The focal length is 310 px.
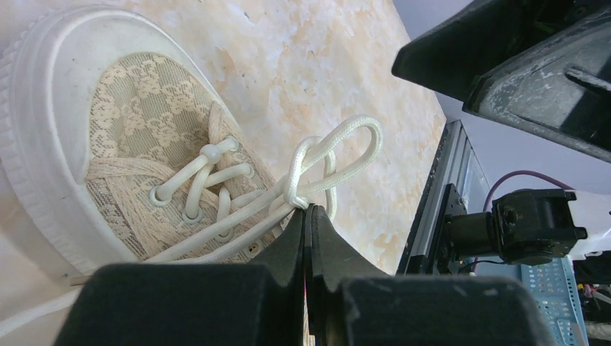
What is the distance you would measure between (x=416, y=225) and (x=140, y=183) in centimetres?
38.1

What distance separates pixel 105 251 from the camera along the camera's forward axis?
122 millimetres

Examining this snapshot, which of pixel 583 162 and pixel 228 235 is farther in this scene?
pixel 583 162

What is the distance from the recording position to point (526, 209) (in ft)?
1.24

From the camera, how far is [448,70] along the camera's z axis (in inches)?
6.18

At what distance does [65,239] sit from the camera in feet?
0.42

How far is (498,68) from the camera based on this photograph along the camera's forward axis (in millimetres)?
105

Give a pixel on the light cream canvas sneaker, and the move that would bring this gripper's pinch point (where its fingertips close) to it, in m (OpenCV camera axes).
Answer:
(137,137), offset (-0.080, -0.036, -0.006)

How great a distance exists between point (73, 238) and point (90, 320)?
120 mm

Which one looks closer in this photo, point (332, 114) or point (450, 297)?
point (450, 297)

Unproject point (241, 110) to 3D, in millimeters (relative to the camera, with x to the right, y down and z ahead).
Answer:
(-53, -48, 239)

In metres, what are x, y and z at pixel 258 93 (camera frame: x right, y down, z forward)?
(-0.043, -0.065, 0.256)

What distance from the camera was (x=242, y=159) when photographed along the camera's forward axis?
165 millimetres

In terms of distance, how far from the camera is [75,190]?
115mm

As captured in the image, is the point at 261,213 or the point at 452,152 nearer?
the point at 261,213

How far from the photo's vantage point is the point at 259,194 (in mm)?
155

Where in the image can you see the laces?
[317,169]

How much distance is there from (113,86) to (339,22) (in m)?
0.32

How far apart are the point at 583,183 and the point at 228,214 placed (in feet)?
2.56
